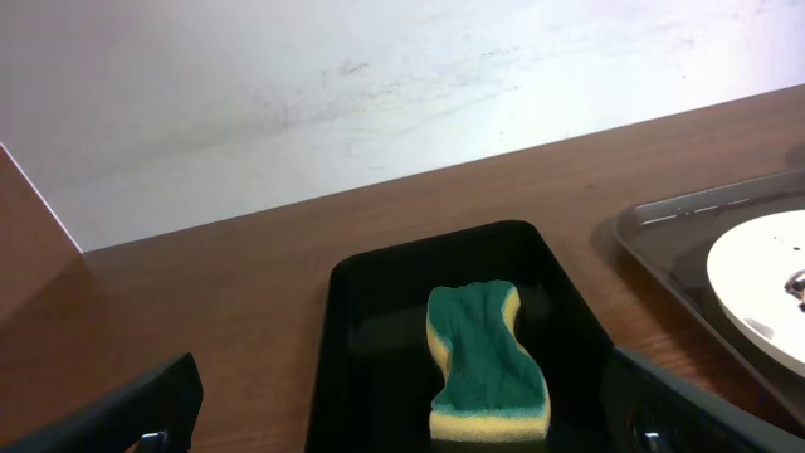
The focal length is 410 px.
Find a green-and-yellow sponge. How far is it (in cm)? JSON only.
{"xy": [491, 407], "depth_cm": 23.0}
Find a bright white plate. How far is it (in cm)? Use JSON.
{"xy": [756, 257], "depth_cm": 31.3}
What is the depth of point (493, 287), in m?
0.314
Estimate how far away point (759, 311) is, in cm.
27.7
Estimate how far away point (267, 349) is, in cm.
36.8
